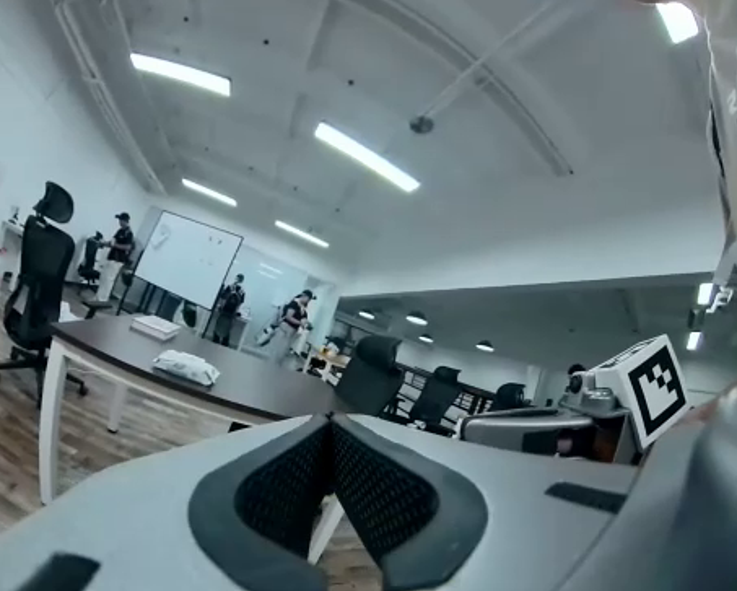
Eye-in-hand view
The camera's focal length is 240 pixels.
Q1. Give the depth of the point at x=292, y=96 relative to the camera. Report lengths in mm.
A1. Approx. 2573 millimetres

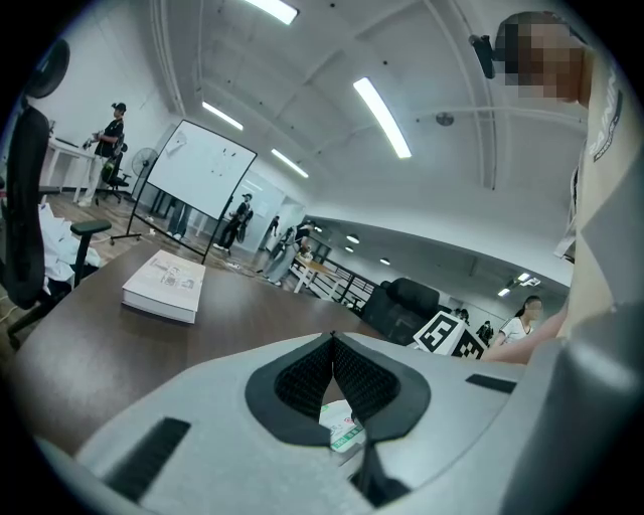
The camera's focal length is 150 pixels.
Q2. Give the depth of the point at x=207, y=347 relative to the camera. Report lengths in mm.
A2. Approx. 227 millimetres

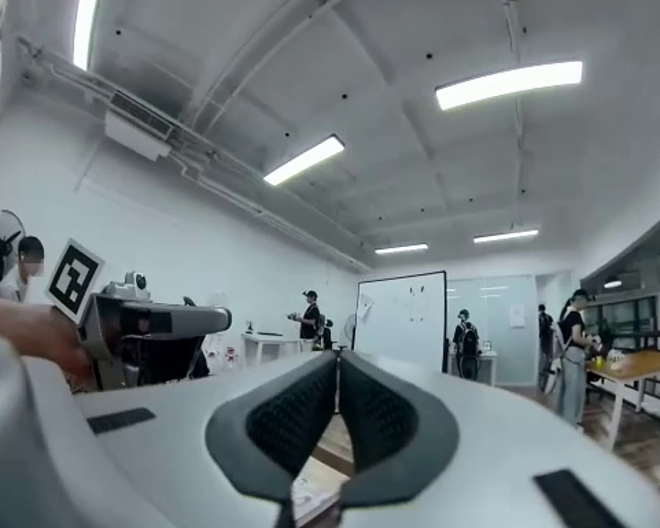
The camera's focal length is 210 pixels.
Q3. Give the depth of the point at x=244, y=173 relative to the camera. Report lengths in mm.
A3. Approx. 3217 millimetres

